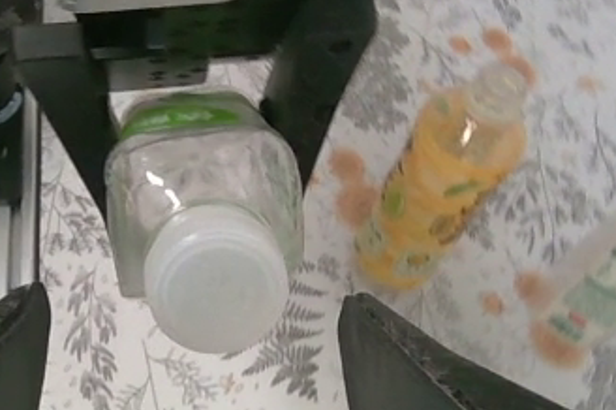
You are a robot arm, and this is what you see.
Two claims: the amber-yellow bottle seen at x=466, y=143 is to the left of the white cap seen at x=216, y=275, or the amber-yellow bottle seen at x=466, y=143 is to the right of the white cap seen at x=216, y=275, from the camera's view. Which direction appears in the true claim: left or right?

Right.

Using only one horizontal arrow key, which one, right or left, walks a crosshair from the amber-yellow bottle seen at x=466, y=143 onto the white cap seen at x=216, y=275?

Left.

